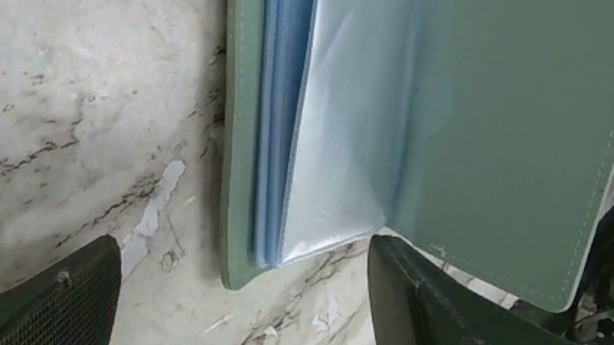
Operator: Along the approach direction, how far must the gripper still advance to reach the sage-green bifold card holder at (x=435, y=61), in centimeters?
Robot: ~7.1 cm
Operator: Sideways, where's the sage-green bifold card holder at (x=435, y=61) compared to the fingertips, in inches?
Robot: Right: 2.3 in
